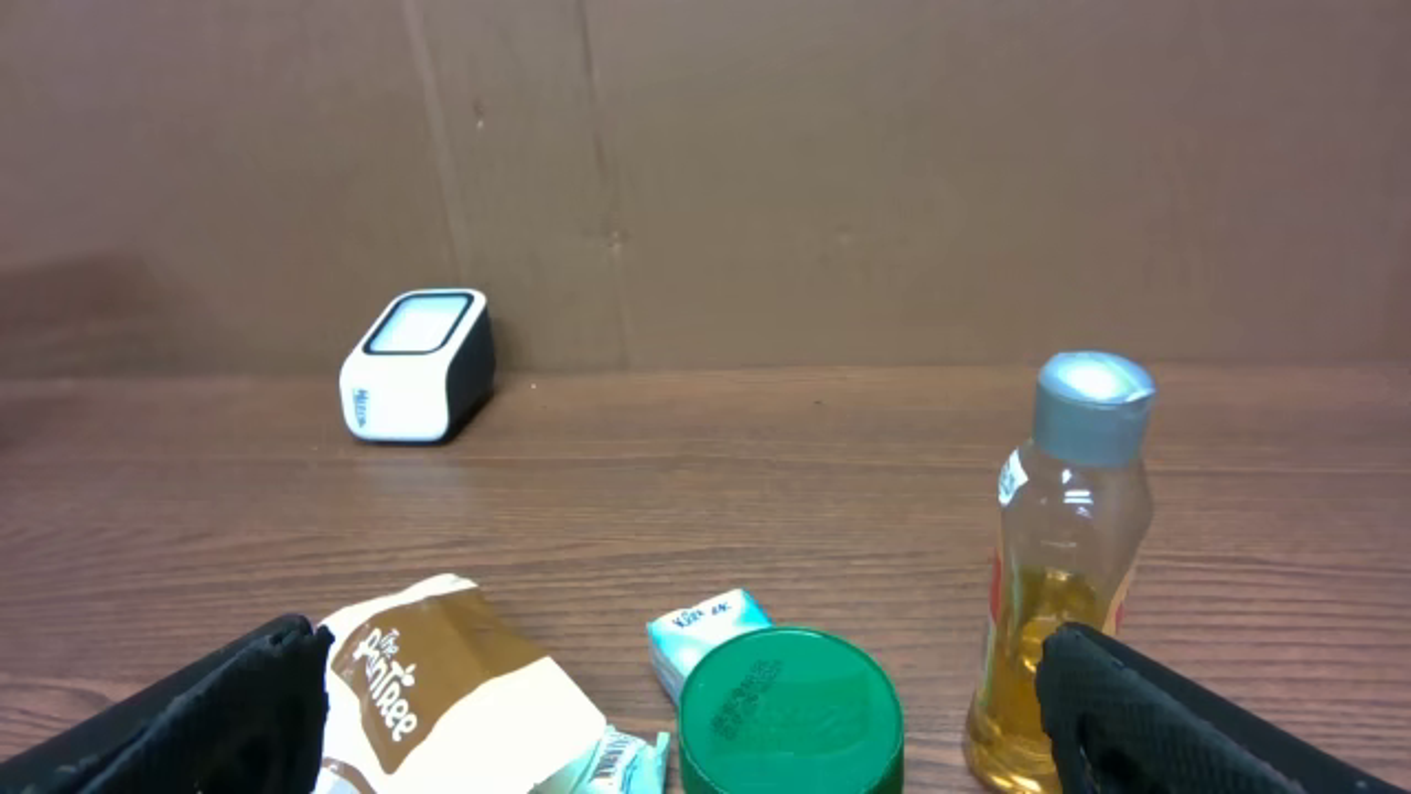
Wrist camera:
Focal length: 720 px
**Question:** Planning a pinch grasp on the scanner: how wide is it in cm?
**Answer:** 11.6cm

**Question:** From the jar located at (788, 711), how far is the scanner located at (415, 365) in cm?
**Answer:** 42.1cm

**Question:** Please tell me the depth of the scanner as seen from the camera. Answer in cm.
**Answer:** 53.6cm

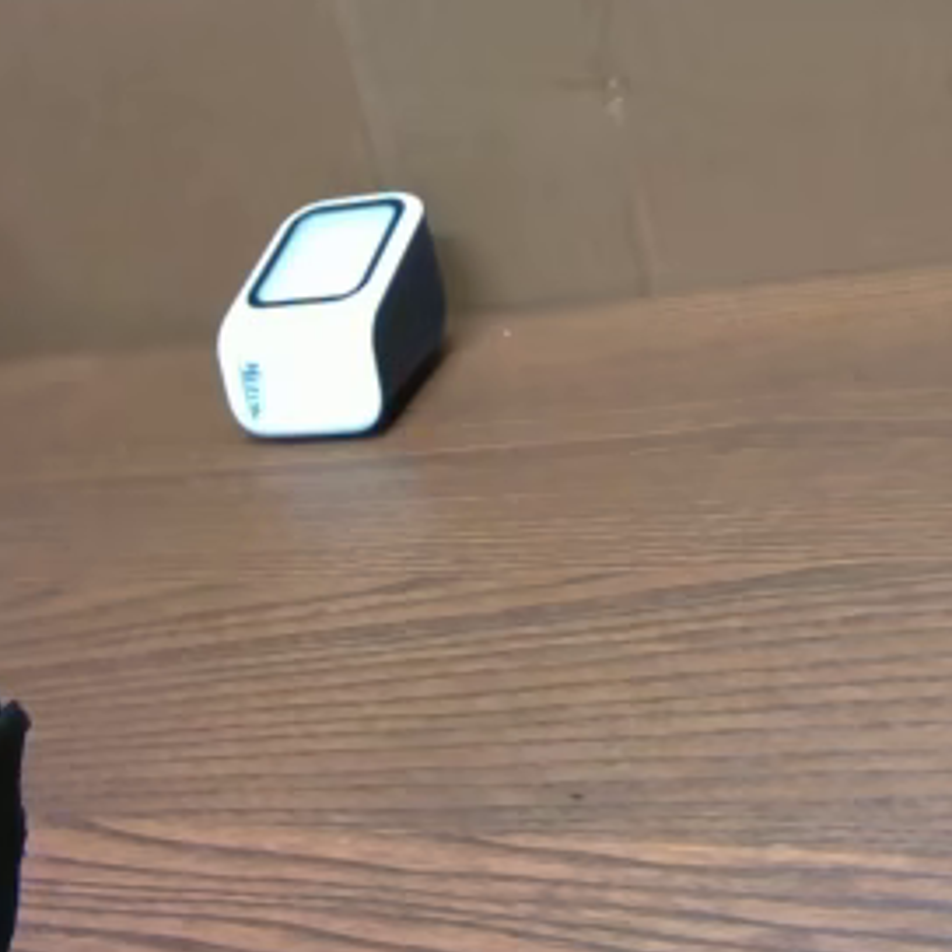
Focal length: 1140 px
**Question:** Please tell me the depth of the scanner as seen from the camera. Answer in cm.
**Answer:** 55.8cm

